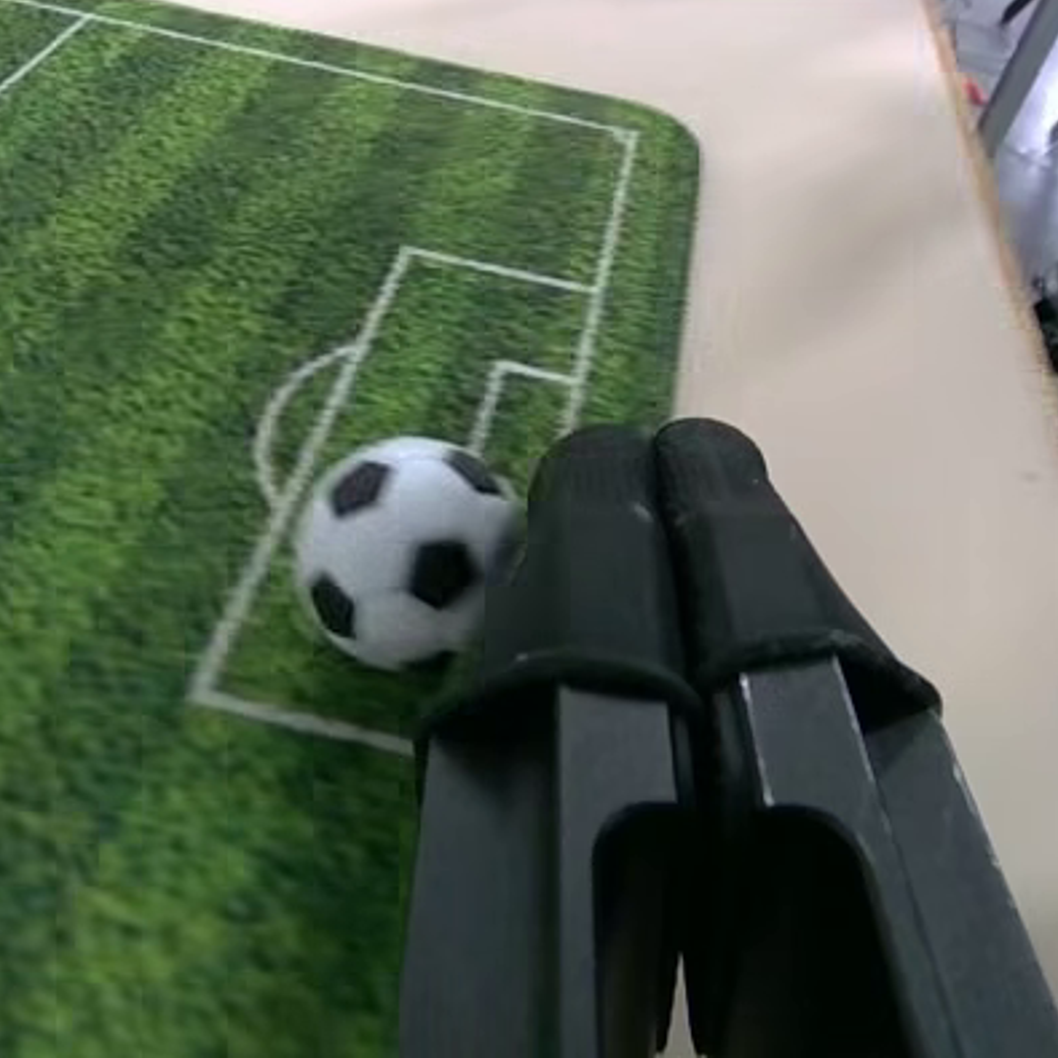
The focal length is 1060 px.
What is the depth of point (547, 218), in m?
0.169
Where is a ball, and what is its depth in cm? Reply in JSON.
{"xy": [405, 547], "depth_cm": 9.8}
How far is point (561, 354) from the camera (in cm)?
14.5
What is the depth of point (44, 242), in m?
0.149
